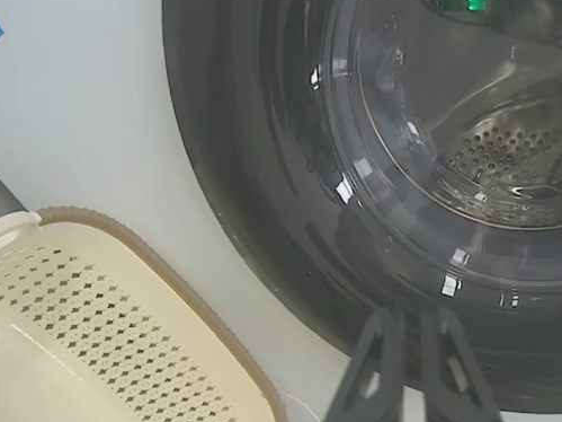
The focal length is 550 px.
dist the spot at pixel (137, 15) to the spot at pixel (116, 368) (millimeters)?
I'd say 322 millimeters.
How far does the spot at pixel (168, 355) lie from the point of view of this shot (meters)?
Approximately 0.552 meters.
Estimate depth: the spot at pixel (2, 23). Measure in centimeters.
Approximately 53.6 centimeters.
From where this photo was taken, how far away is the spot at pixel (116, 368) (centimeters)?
I'd estimate 57.2 centimeters.
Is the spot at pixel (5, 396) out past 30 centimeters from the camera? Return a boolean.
True
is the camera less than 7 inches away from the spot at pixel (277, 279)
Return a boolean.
False
